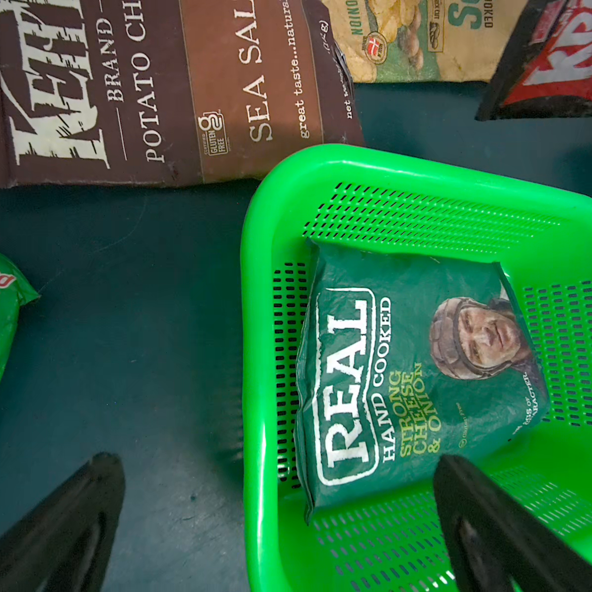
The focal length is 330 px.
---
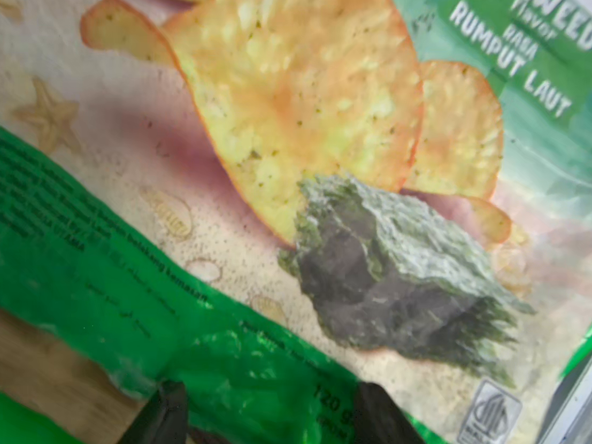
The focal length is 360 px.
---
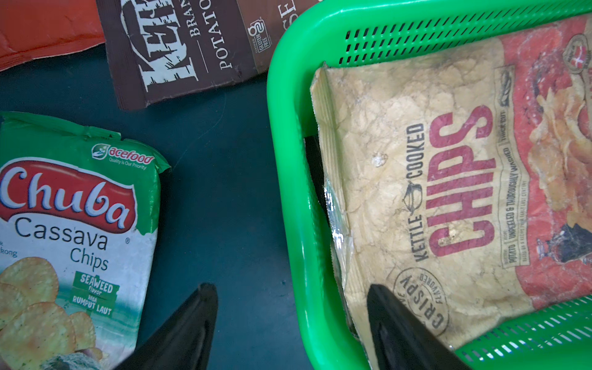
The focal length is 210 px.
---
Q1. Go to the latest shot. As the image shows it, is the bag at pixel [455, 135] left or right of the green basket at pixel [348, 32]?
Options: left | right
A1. right

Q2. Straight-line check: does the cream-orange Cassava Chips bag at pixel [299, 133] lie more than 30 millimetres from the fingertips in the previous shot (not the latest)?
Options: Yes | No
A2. Yes

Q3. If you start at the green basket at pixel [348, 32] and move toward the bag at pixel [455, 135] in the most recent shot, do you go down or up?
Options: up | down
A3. down

